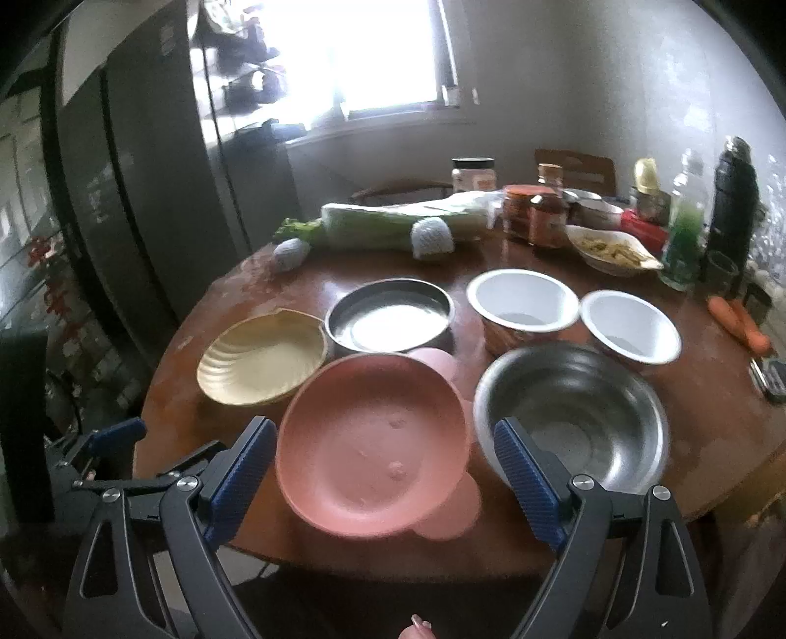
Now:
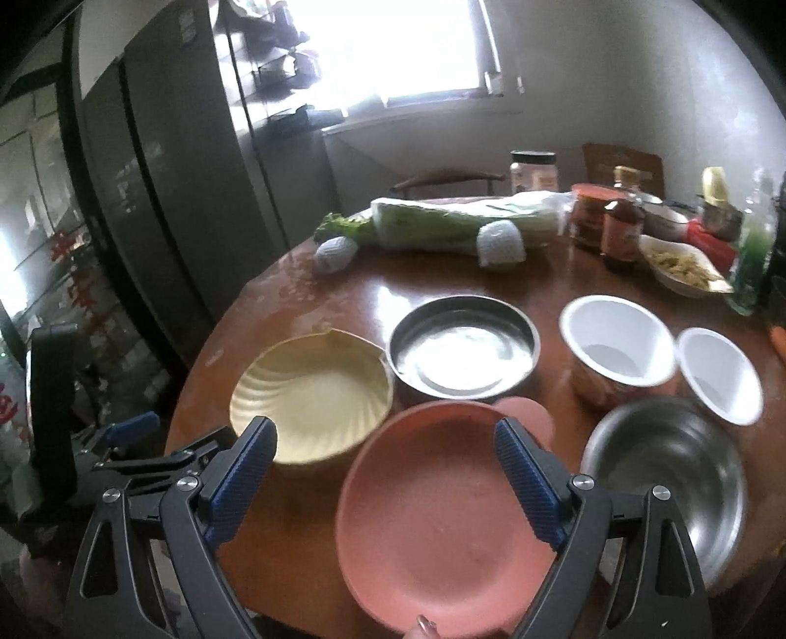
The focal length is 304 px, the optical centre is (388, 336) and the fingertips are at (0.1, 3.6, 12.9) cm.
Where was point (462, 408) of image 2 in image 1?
[382, 357]
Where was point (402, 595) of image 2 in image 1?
[330, 506]
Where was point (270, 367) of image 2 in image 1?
[231, 342]
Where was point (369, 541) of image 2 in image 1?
[303, 465]
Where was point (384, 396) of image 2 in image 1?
[320, 354]
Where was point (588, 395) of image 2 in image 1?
[496, 350]
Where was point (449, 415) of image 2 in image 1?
[371, 363]
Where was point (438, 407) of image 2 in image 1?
[361, 357]
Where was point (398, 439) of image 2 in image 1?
[328, 383]
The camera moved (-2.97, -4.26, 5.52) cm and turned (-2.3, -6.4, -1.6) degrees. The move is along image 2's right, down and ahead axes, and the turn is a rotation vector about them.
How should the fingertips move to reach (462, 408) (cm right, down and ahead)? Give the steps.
Match in image 1: (382, 357)
Lens distortion: small
With the camera's turn undone = (382, 357) rotated by (2.3, 6.4, 1.6) degrees = (416, 345)
Parallax in y = 345 - 408 = -63 px
Pixels from centre = 345 - 336 = 9 px
Depth = (focal length · move down - pixels from centre · move ahead) / parallax = (304 · (-4.26) - 9 · 5.52) / (-63) = (-1295.04 - 49.68) / (-63) = -1344.72 / (-63) = 21.3 cm
Right of the camera ≈ 5.4 cm
Down from the camera ≈ 5.3 cm
Offset = (right, down, depth) - fingertips = (5.4, 5.3, 21.3) - (0.1, 3.6, 12.9) = (5.3, 1.7, 8.4) cm
If I closed now, would that point be between the fingertips? no
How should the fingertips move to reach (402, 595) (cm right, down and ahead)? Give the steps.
Match in image 1: (330, 506)
Lens distortion: too large to triangulate
Depth by eye ≈ 12.4 cm
Right of the camera ≈ 0.8 cm
Down from the camera ≈ 14.5 cm
Offset = (right, down, depth) - fingertips = (0.8, 14.5, 12.4) - (0.1, 3.6, 12.9) = (0.7, 10.9, -0.5) cm
If I closed now, would that point be between the fingertips? no
